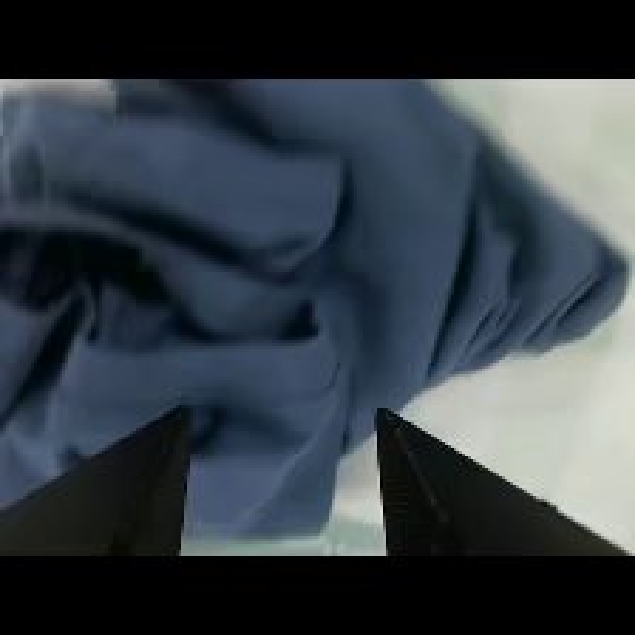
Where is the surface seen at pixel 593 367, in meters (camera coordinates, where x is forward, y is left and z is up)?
(0.329, -0.144, -0.019)

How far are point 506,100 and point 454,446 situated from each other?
167mm

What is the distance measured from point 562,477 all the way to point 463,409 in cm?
6.0

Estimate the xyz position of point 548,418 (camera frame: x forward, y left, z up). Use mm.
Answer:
(330, -122, -43)

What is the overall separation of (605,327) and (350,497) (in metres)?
0.148

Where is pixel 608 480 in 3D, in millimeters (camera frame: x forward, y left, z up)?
(332, -152, -74)

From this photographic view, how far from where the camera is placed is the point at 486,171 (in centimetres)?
29.5

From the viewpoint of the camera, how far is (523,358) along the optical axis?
12.93 inches

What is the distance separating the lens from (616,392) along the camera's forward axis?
330 millimetres

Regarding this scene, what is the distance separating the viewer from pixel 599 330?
32.9cm

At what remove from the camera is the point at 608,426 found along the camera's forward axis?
330mm

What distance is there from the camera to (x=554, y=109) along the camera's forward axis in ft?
1.058

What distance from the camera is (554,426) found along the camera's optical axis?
1.083ft

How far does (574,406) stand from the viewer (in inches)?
12.99

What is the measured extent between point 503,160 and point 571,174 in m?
0.048

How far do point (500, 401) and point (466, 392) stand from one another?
0.057 ft

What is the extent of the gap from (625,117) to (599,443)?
157 mm

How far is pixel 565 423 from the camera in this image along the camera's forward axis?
13.00 inches
